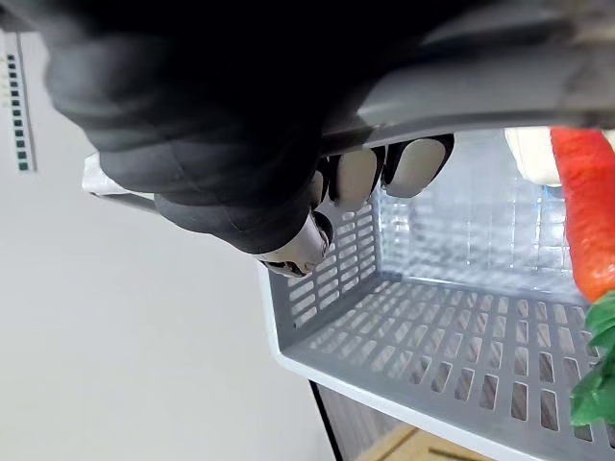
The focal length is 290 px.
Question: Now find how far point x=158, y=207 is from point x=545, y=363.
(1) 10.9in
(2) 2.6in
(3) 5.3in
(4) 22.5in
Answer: (1)

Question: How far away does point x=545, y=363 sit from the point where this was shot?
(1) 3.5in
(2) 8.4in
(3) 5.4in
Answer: (2)

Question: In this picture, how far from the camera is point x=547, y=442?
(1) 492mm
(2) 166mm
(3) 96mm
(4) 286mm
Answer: (2)

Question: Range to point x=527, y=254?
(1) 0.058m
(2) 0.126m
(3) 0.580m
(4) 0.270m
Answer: (4)

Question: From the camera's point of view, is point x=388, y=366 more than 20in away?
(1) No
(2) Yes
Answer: (1)

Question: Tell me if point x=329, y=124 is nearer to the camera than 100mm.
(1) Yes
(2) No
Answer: (1)

